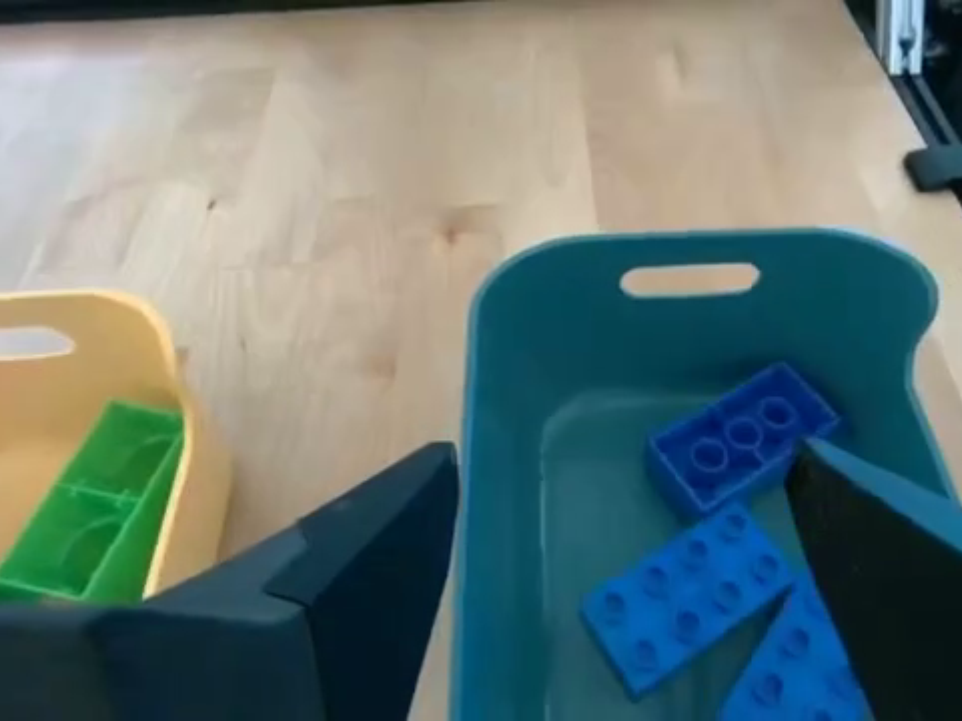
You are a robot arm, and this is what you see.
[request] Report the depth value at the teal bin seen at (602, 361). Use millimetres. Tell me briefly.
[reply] Around 245 millimeters.
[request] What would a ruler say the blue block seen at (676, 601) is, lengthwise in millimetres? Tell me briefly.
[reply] Maybe 64 millimeters.
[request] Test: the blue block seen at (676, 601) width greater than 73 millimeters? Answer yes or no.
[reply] no
